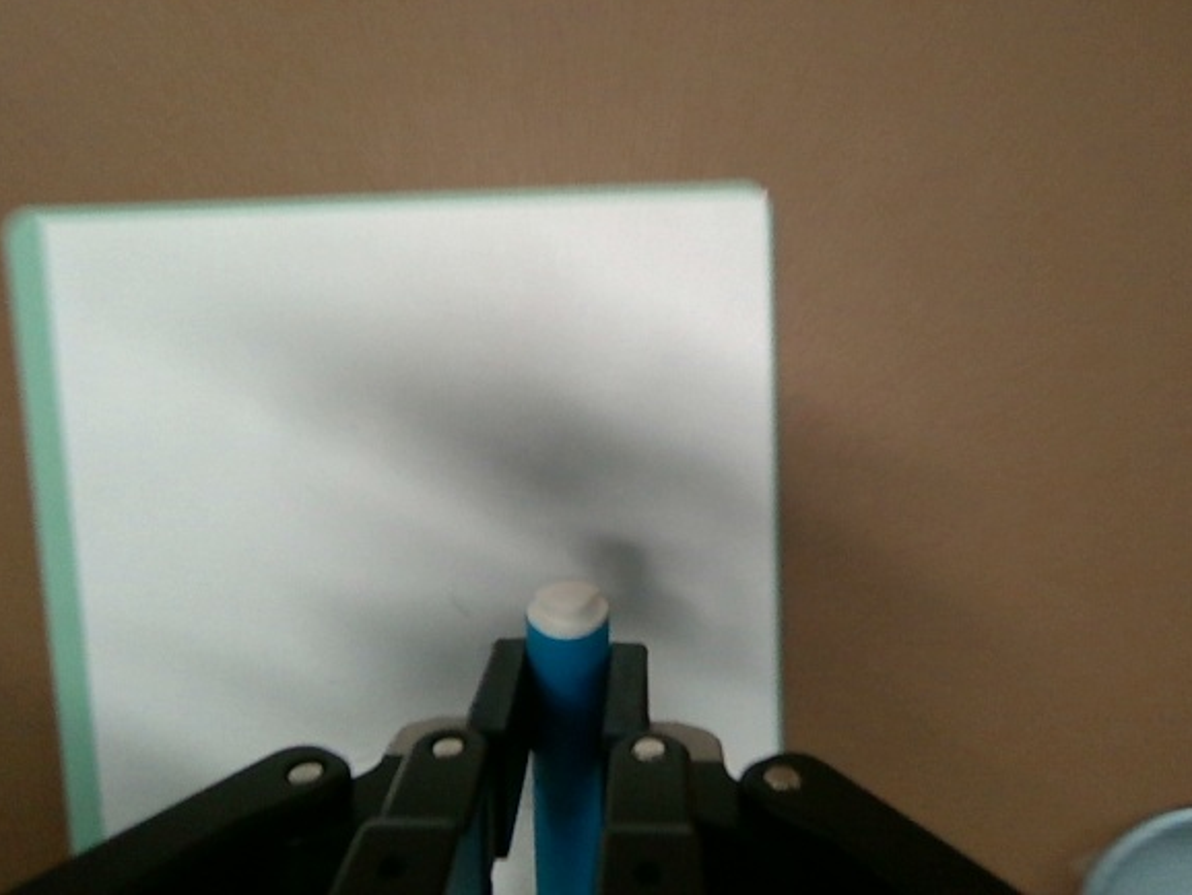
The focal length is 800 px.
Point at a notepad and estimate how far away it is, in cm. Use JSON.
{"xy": [328, 425], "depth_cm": 23.7}
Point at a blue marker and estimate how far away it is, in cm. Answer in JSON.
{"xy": [568, 638], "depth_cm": 14.7}
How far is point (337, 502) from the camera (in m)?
0.239
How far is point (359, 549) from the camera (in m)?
0.240
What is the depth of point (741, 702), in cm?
24.8
